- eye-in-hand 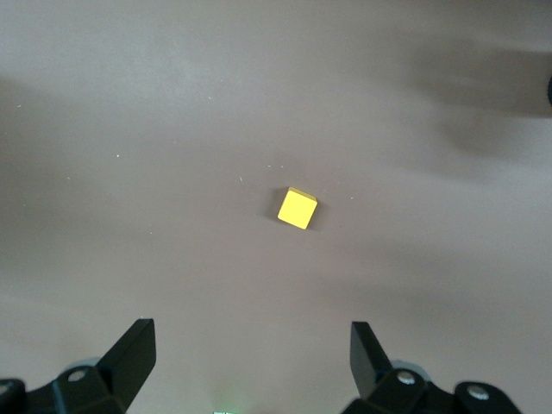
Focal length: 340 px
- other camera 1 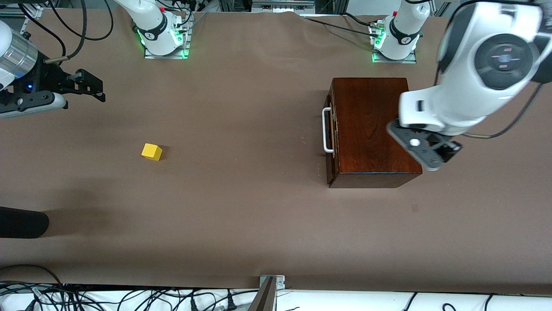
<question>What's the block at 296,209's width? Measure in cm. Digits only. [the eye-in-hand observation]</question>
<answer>5.5</answer>
